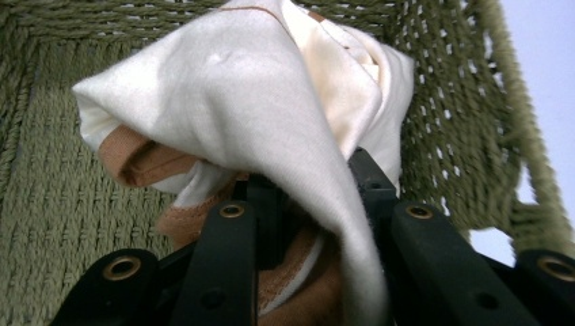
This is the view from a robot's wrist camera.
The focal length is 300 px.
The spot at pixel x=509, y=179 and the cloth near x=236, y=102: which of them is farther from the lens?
the spot at pixel x=509, y=179

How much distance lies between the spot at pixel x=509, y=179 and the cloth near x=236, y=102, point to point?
0.099 meters

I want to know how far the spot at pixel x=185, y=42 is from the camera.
0.095 meters

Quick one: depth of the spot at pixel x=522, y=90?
0.103 meters

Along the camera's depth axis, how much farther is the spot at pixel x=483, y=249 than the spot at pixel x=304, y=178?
0.135 meters

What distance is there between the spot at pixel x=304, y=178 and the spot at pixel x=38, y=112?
0.213 meters

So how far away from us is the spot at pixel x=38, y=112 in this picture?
0.196 meters

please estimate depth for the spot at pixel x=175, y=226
0.112 meters

